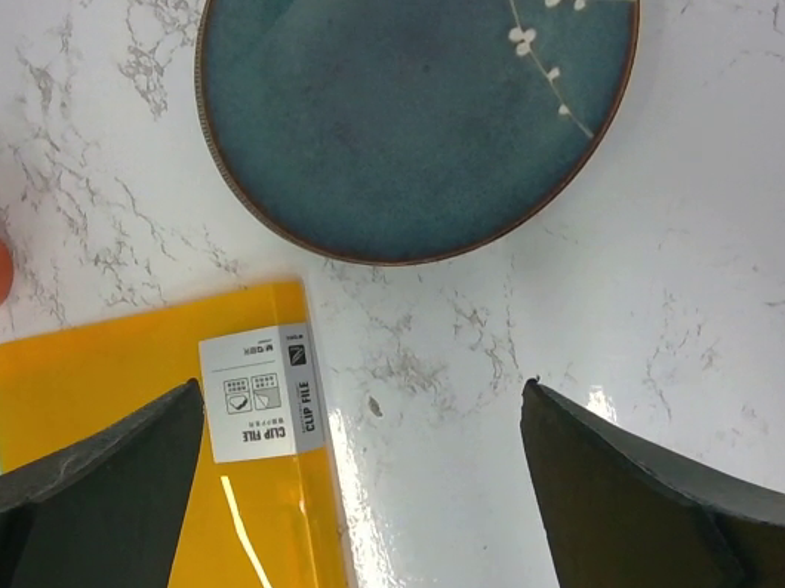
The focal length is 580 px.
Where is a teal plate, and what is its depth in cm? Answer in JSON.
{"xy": [397, 110], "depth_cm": 30.0}
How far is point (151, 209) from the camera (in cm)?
36.1
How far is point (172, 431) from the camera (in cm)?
12.7
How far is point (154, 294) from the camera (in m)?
0.361
